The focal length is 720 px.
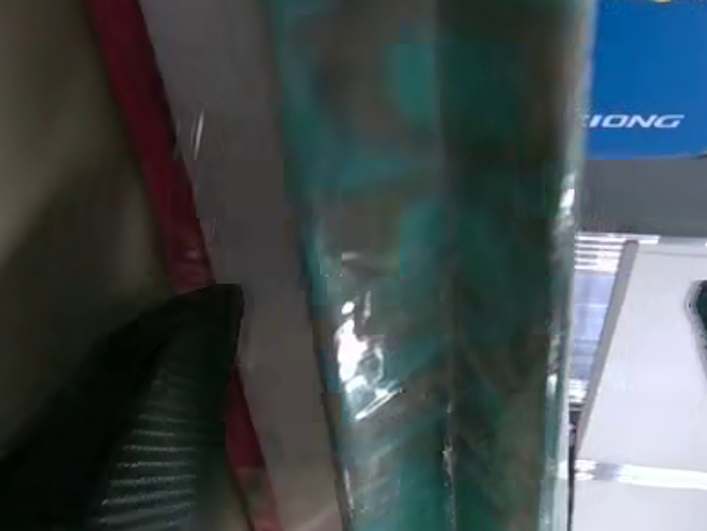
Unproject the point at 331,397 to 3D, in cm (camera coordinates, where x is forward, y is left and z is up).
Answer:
(8.3, 0.2, -1.5)

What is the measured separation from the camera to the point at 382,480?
0.293 feet

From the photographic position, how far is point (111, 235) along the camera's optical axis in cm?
9.2

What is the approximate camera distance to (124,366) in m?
0.076

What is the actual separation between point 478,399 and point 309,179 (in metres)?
0.032

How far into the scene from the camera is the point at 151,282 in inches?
3.98

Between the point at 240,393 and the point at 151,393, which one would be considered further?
the point at 240,393

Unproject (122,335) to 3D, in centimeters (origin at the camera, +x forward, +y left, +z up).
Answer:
(8.2, 2.6, -0.8)

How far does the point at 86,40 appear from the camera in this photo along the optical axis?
8.2 cm

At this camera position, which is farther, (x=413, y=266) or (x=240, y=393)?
(x=240, y=393)

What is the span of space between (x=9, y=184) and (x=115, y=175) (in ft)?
0.054

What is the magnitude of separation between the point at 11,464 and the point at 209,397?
2.5 centimetres

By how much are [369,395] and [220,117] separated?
38 mm

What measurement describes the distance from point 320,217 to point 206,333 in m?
0.023

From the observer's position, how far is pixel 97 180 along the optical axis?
0.088 m

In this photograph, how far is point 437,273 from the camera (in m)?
0.075

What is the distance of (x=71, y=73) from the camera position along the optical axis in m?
0.081

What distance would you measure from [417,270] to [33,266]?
4.2 cm

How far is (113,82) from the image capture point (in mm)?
88

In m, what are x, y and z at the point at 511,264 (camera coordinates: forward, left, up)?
(0.070, -0.016, 0.000)
